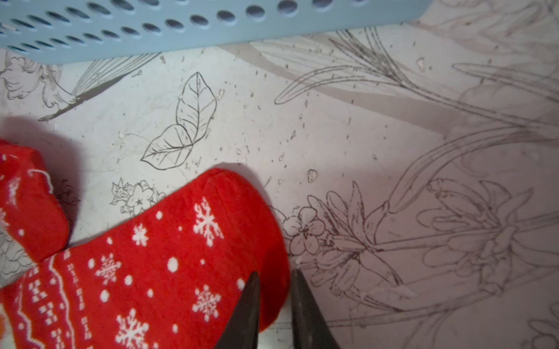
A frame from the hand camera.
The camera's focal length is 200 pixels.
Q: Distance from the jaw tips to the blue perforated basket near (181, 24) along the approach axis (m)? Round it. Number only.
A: 0.06
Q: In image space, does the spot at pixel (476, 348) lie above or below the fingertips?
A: below
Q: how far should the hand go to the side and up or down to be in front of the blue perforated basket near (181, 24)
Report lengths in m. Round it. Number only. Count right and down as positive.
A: -0.05, -0.11
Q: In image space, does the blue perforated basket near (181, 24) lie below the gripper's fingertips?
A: no
